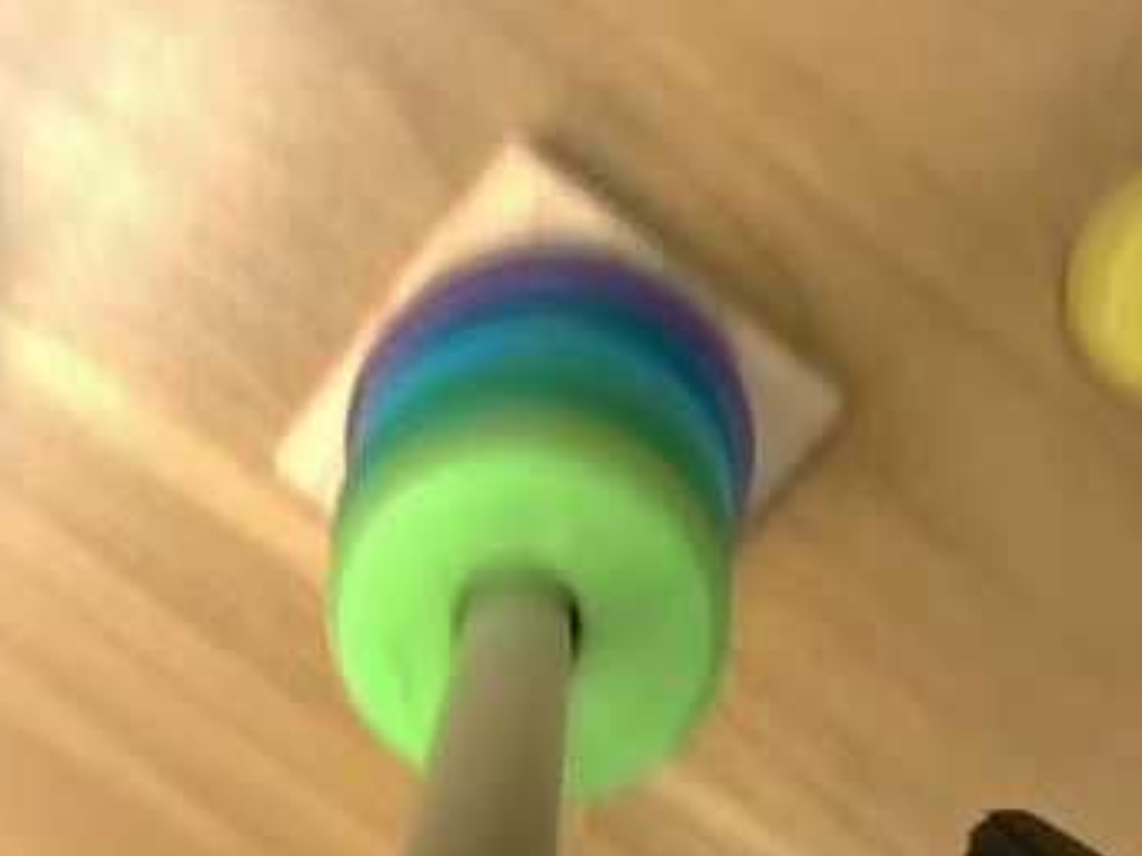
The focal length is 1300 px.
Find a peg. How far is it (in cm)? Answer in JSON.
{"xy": [491, 791], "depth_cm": 12.1}
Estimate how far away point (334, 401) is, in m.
0.26
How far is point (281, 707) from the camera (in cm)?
30.4
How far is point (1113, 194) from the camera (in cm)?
25.1
